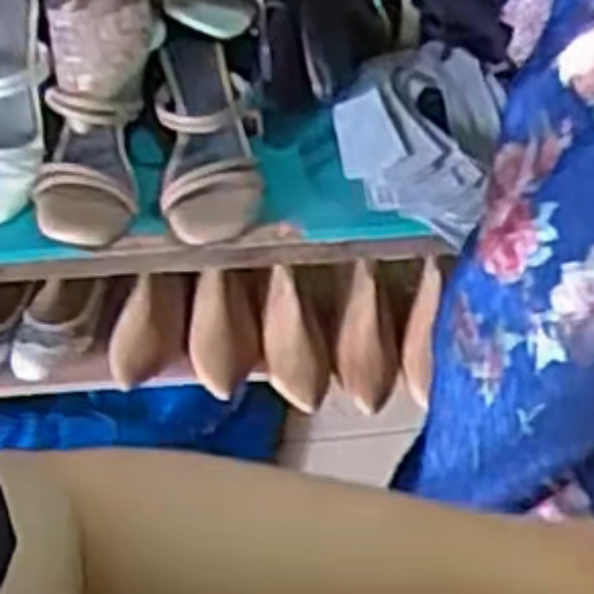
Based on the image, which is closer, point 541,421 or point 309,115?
point 541,421

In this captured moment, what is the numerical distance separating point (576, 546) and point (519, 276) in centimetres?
40.7

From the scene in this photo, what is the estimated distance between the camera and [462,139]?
1.054m

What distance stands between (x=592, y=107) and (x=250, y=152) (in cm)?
38.7

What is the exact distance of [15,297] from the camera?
139.6 cm

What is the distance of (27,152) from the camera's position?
41.90 inches

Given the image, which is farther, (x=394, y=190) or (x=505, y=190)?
(x=394, y=190)

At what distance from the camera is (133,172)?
42.32 inches

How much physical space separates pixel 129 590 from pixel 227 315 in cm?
100.7

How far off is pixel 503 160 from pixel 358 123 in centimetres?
27.2

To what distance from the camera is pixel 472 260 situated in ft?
2.669

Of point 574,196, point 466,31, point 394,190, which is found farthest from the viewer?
point 466,31

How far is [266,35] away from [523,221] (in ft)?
1.309

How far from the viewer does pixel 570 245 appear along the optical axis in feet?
2.424

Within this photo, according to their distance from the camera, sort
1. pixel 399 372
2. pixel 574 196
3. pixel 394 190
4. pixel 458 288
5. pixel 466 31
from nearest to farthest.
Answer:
pixel 574 196 → pixel 458 288 → pixel 394 190 → pixel 466 31 → pixel 399 372

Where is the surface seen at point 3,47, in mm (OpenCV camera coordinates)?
(-262, -221, 1081)

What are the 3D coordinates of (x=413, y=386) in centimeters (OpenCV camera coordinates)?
(13.6, 10.6, 141.8)

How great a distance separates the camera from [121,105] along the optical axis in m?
1.024

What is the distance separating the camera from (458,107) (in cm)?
110.3

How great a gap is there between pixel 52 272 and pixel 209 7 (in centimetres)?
27.4

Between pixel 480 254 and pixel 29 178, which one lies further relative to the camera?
pixel 29 178

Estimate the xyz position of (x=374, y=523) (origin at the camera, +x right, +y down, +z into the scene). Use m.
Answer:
(0.026, 0.076, 0.401)

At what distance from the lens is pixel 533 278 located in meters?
0.763
